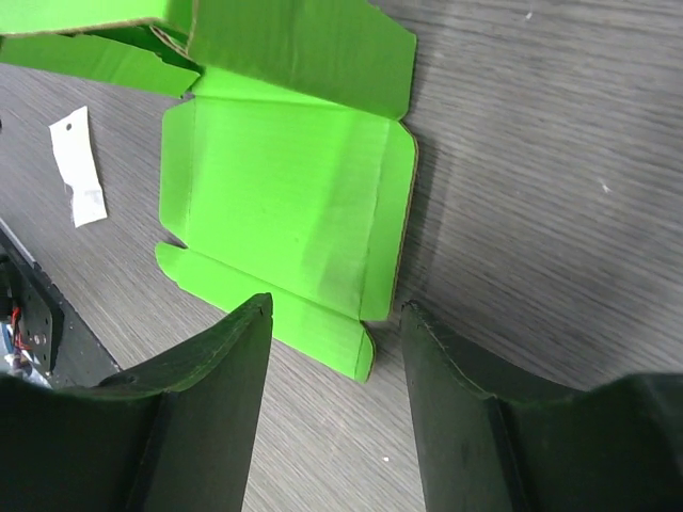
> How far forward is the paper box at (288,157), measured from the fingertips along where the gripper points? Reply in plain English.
The axial distance from the jaws to the paper box at (288,157) is 60 mm.
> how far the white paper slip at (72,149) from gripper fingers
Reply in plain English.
The gap between the jaw tips and the white paper slip at (72,149) is about 256 mm.
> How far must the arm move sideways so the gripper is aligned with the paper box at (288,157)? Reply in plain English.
The left/right gap between the gripper fingers and the paper box at (288,157) measures 20 mm left.
